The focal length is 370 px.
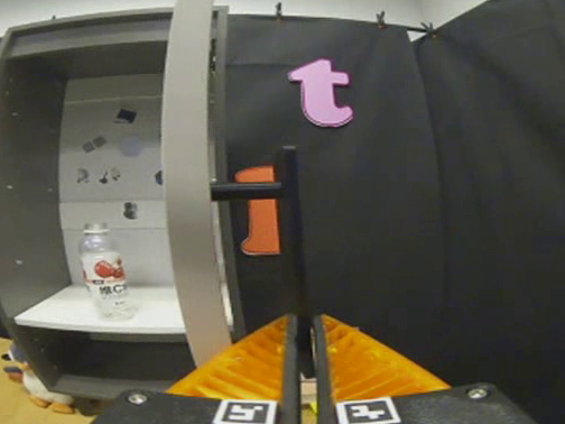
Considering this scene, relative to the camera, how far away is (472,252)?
3.291 feet

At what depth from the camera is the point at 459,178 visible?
1.049 meters

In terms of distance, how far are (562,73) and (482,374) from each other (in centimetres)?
105.1

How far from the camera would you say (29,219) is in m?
0.584

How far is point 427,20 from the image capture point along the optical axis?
1910mm

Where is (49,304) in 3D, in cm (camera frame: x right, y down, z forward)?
(-47.9, 22.7, 60.2)

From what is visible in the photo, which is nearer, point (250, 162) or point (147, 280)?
point (147, 280)

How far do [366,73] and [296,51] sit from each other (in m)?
0.257

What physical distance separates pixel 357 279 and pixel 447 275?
339mm

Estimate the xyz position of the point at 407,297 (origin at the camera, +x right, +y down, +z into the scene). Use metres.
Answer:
(0.392, 0.316, 1.056)

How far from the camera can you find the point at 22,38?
0.457 metres

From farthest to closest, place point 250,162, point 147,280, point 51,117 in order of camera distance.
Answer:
point 250,162 → point 147,280 → point 51,117

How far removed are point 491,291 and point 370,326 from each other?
1.295ft

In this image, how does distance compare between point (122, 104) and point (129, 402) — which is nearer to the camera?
point (129, 402)

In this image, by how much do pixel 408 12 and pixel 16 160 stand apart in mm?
2447

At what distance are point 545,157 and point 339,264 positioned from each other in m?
0.692

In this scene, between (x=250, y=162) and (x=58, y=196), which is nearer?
(x=58, y=196)

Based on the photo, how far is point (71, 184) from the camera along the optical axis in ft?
2.428

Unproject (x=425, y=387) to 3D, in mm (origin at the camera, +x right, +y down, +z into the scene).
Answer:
(38, 56, 82)

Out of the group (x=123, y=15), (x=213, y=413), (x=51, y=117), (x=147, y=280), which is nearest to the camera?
(x=213, y=413)

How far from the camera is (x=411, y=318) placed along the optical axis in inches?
41.43

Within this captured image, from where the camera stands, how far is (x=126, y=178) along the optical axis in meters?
0.766

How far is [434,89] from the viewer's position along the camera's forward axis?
3.688ft
